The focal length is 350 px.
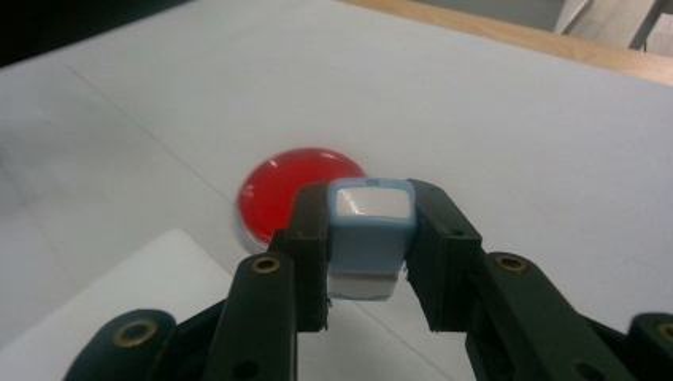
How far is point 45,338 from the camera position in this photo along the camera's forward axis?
0.547 feet

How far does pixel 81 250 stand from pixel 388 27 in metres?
0.347

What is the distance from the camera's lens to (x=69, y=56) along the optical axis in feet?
1.268

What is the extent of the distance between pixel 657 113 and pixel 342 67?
0.248 metres

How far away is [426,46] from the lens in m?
0.343

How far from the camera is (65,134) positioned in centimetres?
28.5

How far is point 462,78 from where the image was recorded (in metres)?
0.299

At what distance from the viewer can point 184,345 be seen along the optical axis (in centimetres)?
6.2

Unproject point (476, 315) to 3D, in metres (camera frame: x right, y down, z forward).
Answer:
(0.029, 0.026, 0.071)

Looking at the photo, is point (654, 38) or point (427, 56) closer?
point (427, 56)

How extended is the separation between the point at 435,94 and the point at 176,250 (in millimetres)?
226

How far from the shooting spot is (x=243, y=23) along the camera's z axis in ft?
1.360

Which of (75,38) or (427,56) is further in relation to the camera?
(75,38)

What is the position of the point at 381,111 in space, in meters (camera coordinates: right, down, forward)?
(0.036, -0.062, 0.274)

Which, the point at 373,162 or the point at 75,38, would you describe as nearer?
the point at 373,162

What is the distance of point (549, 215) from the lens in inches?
7.72

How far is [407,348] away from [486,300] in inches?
4.01

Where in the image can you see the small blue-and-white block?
[369,235]
